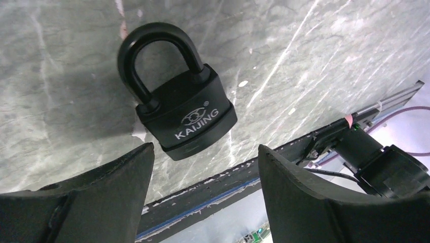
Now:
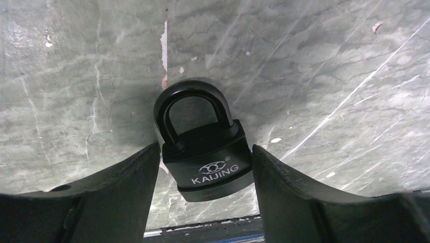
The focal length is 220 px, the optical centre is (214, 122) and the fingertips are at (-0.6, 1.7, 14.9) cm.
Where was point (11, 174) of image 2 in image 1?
out of view
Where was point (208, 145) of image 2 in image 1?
[184, 94]
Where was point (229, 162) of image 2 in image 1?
[209, 107]
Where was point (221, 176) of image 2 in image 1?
[204, 125]
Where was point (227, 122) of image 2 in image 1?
[197, 66]
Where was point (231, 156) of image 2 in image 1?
[210, 100]
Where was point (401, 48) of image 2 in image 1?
out of view
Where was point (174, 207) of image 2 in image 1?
[157, 178]
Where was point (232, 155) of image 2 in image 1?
[210, 98]
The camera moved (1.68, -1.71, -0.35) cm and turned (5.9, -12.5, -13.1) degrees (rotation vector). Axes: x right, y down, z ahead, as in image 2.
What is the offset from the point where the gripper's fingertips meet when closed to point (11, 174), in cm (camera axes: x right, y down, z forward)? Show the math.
In image 1: out of view, so can't triangulate
Depth: about 14.1 cm
Right of the camera: about -13.2 cm
Down from the camera: about 3.4 cm
Offset = (right, down, depth) - fingertips = (-13.2, 3.4, 14.1) - (-0.6, 1.7, 14.9) = (-12.6, 1.7, -0.8) cm
If I closed now, would that point be between the fingertips? no
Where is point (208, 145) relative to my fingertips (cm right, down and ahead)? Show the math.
In image 1: (184, 94)
Lens distortion: small
With the camera's turn undone = (184, 94) rotated by (-5.9, 12.5, 13.1) degrees = (236, 116)
Shift in y = 116 - 145 = -29 px
Pixels from centre = 116 - 122 = -6 px
Depth = (focal length * move down - pixels from centre * move ahead) / shift = (220 * (-1.71) - (-6) * (-0.35)) / (-29) = (-376.2 - 2.1) / (-29) = -378.3 / (-29) = 13.0 cm
Right of the camera = (x - centre x) * depth / focal length = (208 - 214) * 13.0 / 220 = -0.4 cm
Down from the camera = (y - centre y) * depth / focal length = (145 - 122) * 13.0 / 220 = 1.4 cm
Offset = (right, down, depth) - fingertips = (-0.4, 1.4, 13.0) - (-0.6, 1.7, 14.9) = (0.2, -0.3, -1.9) cm
If I closed now, would that point be between the fingertips? maybe
